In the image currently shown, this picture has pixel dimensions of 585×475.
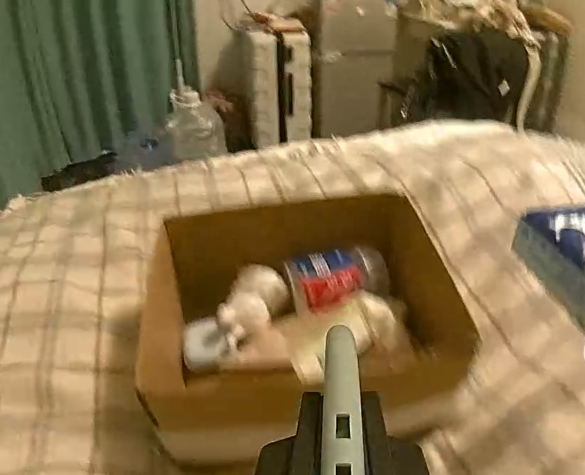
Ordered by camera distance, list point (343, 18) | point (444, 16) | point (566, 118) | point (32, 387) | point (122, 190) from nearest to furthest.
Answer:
point (32, 387), point (122, 190), point (343, 18), point (444, 16), point (566, 118)

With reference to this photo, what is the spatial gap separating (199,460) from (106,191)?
1.393 ft

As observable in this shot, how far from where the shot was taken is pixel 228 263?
400 millimetres

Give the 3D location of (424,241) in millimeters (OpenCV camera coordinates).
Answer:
(104, 2, 338)

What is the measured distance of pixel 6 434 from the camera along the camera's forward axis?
9.94 inches

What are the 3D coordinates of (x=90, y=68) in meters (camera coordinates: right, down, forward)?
(-1.062, -0.901, 2.011)

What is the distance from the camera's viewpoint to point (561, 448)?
0.717 ft

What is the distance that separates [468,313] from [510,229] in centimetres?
20.0

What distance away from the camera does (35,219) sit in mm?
508

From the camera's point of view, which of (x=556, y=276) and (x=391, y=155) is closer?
(x=556, y=276)

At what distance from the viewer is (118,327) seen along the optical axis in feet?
1.209

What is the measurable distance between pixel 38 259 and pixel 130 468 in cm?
26.7

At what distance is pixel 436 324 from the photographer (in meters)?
0.315

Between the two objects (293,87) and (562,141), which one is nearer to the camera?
(562,141)

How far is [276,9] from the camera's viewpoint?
6.740 ft

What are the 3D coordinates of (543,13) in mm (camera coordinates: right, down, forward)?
(1454, -1418, 2094)

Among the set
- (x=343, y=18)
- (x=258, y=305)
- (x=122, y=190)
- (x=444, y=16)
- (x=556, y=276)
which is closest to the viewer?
(x=556, y=276)

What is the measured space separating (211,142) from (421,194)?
1.391 meters

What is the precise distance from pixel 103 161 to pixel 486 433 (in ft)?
7.446

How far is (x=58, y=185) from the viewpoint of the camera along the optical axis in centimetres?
200.8

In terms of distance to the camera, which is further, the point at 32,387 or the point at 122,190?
the point at 122,190

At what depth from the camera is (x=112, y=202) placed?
21.26 inches

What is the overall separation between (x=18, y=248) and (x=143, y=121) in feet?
6.458
